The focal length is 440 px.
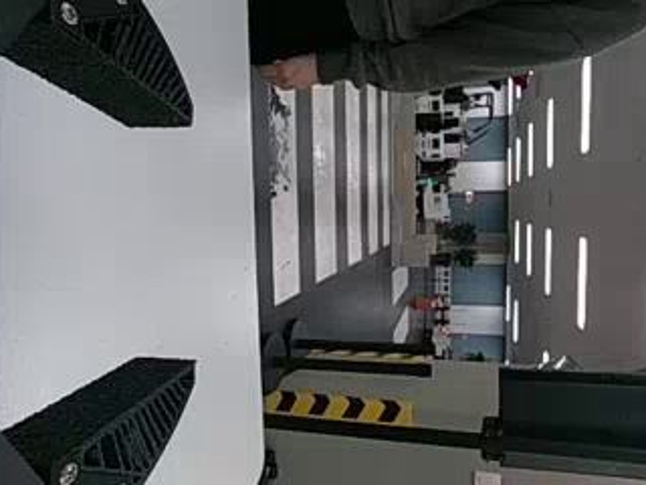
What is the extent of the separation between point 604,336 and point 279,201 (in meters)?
4.381

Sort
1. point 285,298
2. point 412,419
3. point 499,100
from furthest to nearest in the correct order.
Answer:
point 499,100 > point 285,298 > point 412,419

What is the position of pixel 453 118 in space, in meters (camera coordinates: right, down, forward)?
(2.599, -2.481, 8.556)

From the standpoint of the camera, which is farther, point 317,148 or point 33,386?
point 317,148

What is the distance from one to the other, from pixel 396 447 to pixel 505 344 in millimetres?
9209

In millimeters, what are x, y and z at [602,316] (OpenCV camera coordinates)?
(3282, 868, 4893)

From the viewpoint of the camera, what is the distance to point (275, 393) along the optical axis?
8.011 feet

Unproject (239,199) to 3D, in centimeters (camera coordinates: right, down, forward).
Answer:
(-11.1, -5.8, 59.6)

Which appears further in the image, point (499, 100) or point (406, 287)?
point (499, 100)

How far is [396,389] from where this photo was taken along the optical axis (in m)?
2.447

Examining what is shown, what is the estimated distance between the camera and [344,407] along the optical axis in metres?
2.292

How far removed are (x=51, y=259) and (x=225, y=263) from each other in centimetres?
24.0

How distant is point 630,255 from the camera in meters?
4.096

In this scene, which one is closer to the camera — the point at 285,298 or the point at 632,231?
the point at 285,298

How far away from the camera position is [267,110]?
7.973 ft

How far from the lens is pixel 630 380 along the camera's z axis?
1.331m

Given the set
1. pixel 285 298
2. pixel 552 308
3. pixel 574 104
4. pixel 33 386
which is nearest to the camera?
pixel 33 386

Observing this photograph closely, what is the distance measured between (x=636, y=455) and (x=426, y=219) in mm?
8087

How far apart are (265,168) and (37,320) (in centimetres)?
212.8

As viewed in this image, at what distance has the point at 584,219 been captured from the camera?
18.633ft

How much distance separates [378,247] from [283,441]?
3.425 metres

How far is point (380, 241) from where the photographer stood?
562.3 centimetres

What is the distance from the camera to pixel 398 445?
221.1 centimetres
